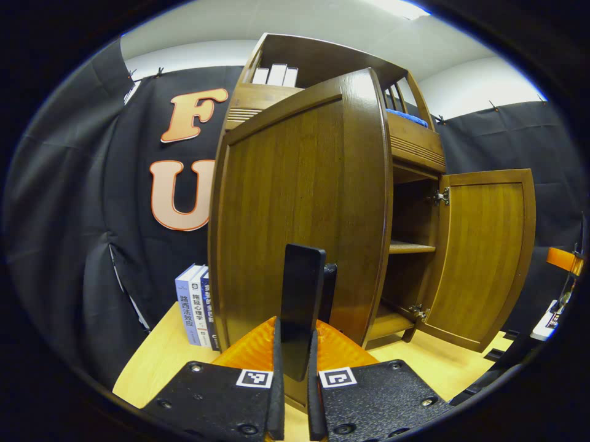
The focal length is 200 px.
the spot at pixel (198, 228) camera distance	718 millimetres
estimated 3D distance, the spot at pixel (236, 308) to the spot at pixel (198, 228)	542 millimetres
sensor-to-spot at pixel (236, 308) distance	278 millimetres
